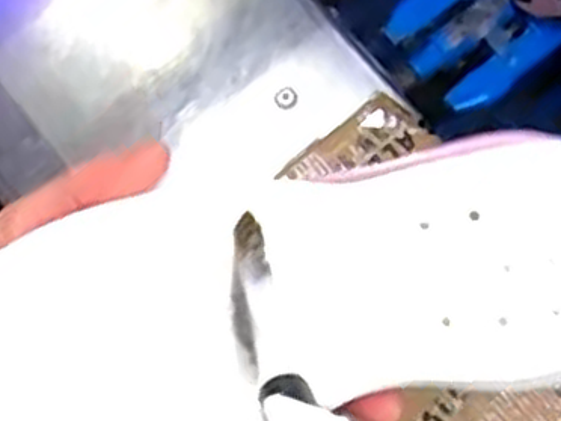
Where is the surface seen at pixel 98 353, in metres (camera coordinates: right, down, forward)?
(-0.053, 0.042, 0.305)

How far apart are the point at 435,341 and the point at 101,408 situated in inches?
3.98

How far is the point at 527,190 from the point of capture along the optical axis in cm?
32.6

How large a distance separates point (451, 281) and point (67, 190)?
4.79 inches

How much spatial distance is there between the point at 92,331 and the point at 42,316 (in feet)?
0.05

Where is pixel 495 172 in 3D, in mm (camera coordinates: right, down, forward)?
(69, -12, 327)

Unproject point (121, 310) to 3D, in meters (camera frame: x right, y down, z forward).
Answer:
(-0.047, 0.030, 0.310)

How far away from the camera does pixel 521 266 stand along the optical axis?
0.32 metres

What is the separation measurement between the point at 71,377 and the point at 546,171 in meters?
0.16

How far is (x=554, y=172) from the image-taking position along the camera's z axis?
0.33 m

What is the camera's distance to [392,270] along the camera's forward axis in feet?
1.04

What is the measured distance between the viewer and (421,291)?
0.32 m

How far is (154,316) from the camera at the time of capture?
0.31m

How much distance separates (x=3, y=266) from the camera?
307 millimetres

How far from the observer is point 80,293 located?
1.016 feet

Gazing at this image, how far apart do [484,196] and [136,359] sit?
0.12 m

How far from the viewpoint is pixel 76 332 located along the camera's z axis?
0.31 metres

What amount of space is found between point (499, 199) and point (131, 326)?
0.399 ft
